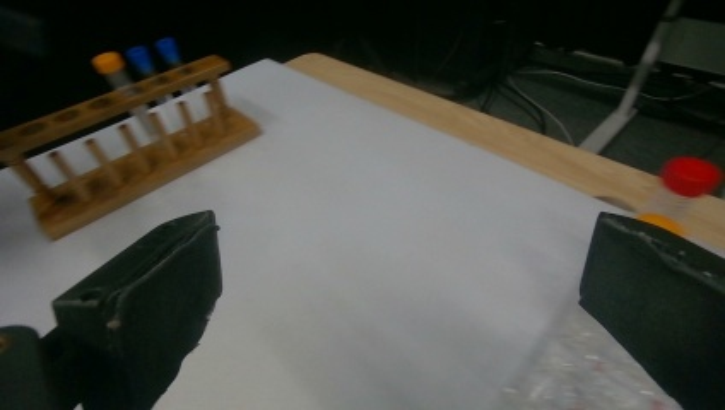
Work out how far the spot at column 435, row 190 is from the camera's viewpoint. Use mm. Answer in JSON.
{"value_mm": 371}
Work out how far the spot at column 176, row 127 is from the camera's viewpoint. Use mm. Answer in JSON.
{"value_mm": 482}
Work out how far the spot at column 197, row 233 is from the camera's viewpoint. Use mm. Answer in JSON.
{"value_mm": 78}
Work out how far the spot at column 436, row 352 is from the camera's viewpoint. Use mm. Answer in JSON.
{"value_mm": 254}
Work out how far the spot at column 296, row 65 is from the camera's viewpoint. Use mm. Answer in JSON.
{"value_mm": 651}
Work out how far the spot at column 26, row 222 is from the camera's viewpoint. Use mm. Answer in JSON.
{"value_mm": 375}
